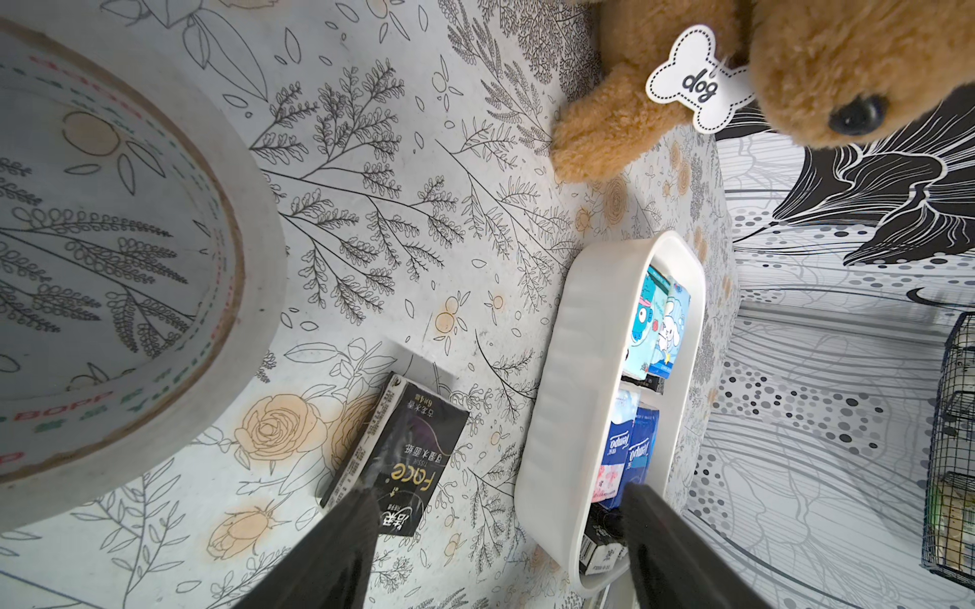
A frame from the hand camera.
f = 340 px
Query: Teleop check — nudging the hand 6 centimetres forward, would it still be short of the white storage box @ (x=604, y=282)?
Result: Yes
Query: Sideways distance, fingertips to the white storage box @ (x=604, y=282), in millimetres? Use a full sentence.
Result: The left-right offset of the white storage box @ (x=604, y=282) with respect to the end effector is 76 millimetres right.
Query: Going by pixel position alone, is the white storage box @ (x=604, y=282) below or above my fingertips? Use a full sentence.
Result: In the image, the white storage box @ (x=604, y=282) is above the fingertips.
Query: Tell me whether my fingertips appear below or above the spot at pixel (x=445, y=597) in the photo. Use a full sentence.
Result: The fingertips appear above the spot at pixel (x=445, y=597) in the photo.
